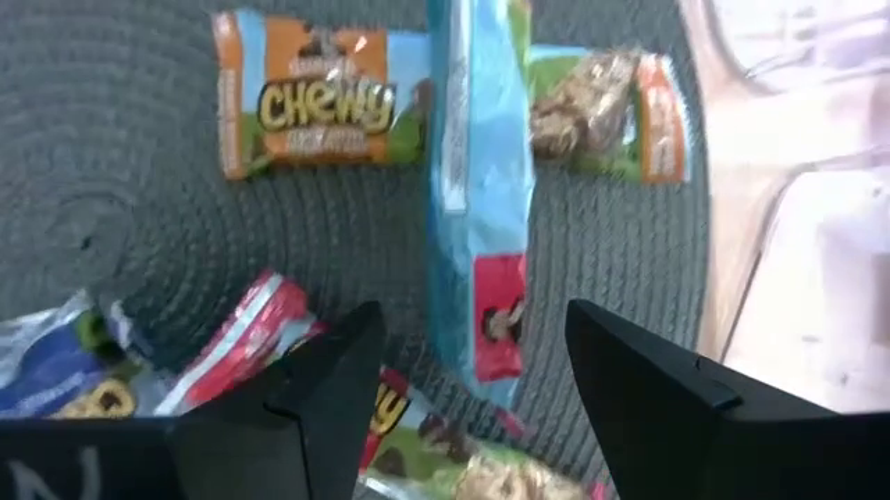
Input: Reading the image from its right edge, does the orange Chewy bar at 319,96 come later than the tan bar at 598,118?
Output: yes
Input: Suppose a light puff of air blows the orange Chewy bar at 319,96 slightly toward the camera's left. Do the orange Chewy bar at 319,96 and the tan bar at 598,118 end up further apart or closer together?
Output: further apart
